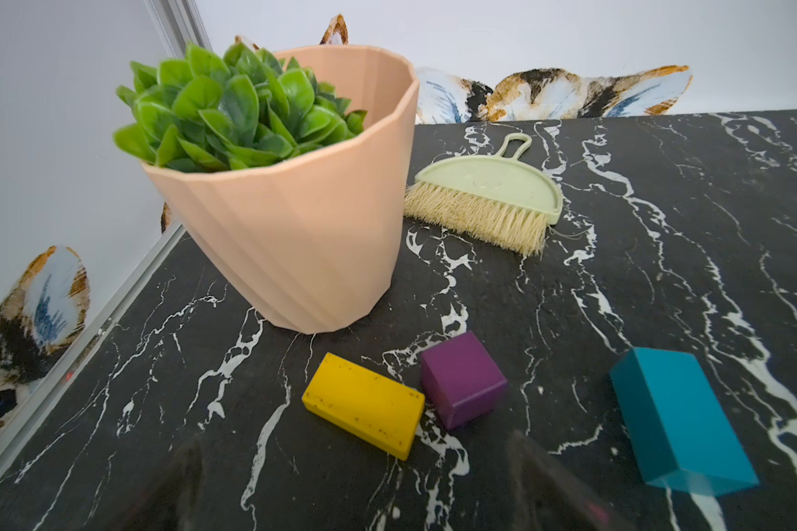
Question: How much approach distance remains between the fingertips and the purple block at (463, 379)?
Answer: Around 4.9 cm forward.

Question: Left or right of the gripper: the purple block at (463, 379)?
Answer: I'm going with right.

